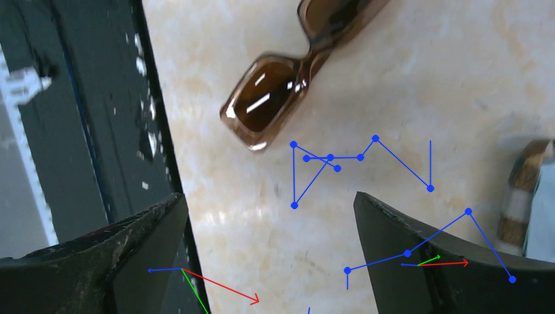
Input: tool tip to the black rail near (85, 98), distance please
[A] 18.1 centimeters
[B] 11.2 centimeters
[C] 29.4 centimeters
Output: [A]
